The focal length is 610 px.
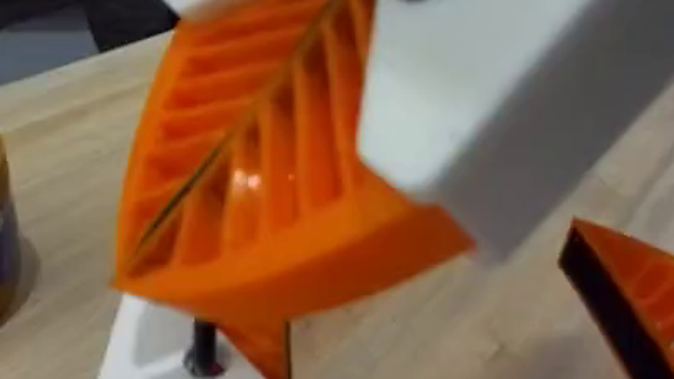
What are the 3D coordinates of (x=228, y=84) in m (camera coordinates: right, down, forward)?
(-0.025, -0.024, 0.139)

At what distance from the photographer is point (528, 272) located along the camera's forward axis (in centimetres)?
44.1

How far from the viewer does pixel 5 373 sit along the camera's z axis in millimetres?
327

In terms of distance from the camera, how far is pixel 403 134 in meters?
0.095

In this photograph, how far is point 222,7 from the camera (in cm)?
14.6

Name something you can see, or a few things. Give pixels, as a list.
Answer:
- dark screw (200, 351)

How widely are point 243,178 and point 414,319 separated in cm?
29.2

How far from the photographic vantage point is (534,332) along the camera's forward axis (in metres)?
0.396

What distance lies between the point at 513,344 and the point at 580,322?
0.053 m

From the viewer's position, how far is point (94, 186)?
47.6cm

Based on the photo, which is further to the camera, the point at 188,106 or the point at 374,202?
the point at 188,106

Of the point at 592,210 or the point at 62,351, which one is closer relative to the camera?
the point at 62,351

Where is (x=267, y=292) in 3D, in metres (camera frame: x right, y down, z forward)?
(-0.013, 0.019, 0.111)

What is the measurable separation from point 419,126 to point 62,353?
322 mm

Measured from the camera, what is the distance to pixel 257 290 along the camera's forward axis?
0.365ft

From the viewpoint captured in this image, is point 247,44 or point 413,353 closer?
point 247,44

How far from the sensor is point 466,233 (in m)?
0.104
